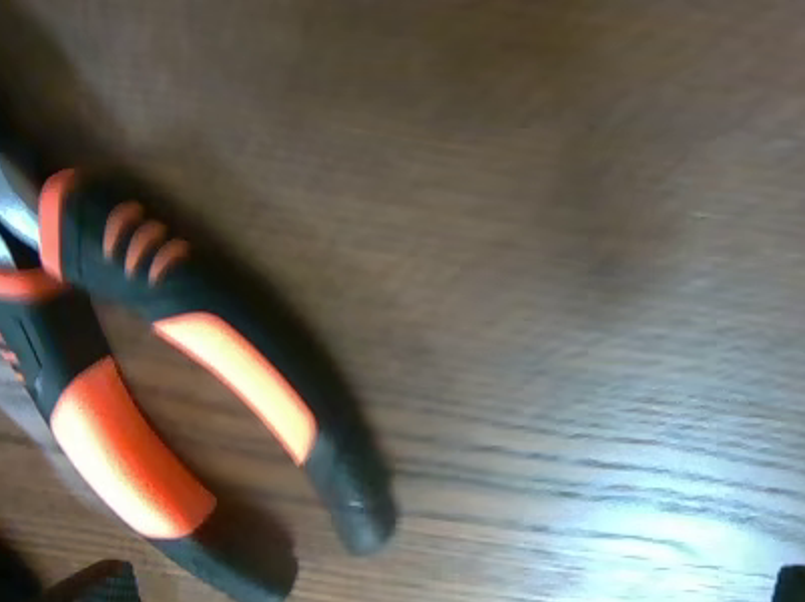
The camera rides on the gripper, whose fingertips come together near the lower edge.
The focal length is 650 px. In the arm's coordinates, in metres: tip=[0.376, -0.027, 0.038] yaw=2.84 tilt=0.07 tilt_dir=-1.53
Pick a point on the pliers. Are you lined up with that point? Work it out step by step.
Pliers: at (73, 243)
Going straight down, the gripper lands at: (460, 435)
Offset right in the picture ≈ -0.067 m
Offset up in the picture ≈ 0.044 m
Picture right, in the arm's axes = (cos(yaw), sin(yaw)) = (cos(2.84), sin(2.84)) = (-0.955, 0.297)
Picture up, in the arm's axes = (-sin(yaw), cos(yaw)) = (-0.297, -0.955)
Move = offset right * picture right + offset up * picture up = -0.067 * (-0.955, 0.297) + 0.044 * (-0.297, -0.955) = (0.051, -0.062) m
Goal = tip + move = (0.376, -0.027) + (0.051, -0.062) = (0.427, -0.089) m
Length of the move = sqrt(0.051^2 + (-0.062)^2) = 0.080 m
Lined up (within 0.02 m)? 0.080 >= 0.02, so no
